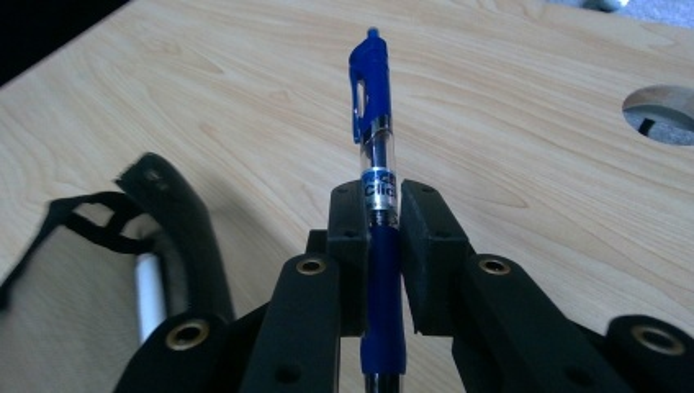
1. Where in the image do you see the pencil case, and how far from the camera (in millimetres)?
(167, 221), 155 mm
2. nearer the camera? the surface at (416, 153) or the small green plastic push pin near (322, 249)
I can't answer that: there isn't a small green plastic push pin in the photo.
